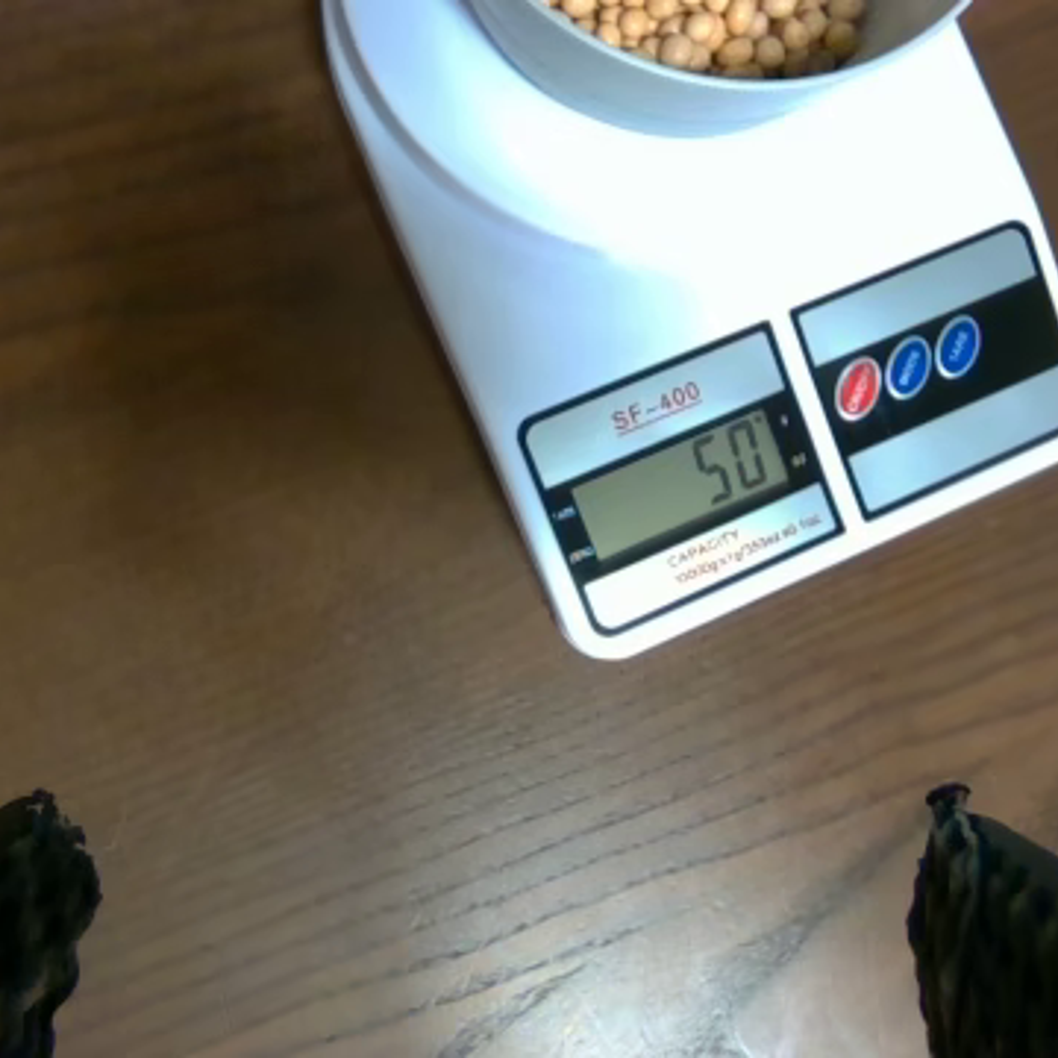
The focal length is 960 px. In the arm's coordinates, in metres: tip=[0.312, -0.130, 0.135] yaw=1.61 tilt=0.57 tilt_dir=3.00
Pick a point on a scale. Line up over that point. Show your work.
Scale: at (753, 321)
Where the gripper would land: (436, 724)
Gap right in the picture: about 0.074 m
Gap up in the picture: about 0.097 m
Picture right, in the arm's axes = (cos(yaw), sin(yaw)) = (cos(1.61), sin(1.61)) = (-0.039, 0.999)
Picture up, in the arm's axes = (-sin(yaw), cos(yaw)) = (-0.999, -0.039)
Move = gap right * picture right + gap up * picture up = 0.074 * (-0.039, 0.999) + 0.097 * (-0.999, -0.039) = (-0.100, 0.070) m
New position = tip + move = (0.312, -0.130) + (-0.100, 0.070) = (0.212, -0.060) m
Distance to move = sqrt((-0.100)^2 + 0.070^2) = 0.122 m
Lined up before the move (within 0.02 m)? 0.122 >= 0.02, so no
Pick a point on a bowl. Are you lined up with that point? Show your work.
Bowl: at (662, 101)
Where the gripper would land: (436, 724)
Gap right in the picture: about 0.036 m
Gap up in the picture: about 0.119 m
Picture right, in the arm's axes = (cos(yaw), sin(yaw)) = (cos(1.61), sin(1.61)) = (-0.039, 0.999)
Picture up, in the arm's axes = (-sin(yaw), cos(yaw)) = (-0.999, -0.039)
Move = gap right * picture right + gap up * picture up = 0.036 * (-0.039, 0.999) + 0.119 * (-0.999, -0.039) = (-0.120, 0.031) m
New position = tip + move = (0.312, -0.130) + (-0.120, 0.031) = (0.192, -0.099) m
Distance to move = sqrt((-0.120)^2 + 0.031^2) = 0.124 m
Lined up (within 0.02 m)? 0.124 >= 0.02, so no
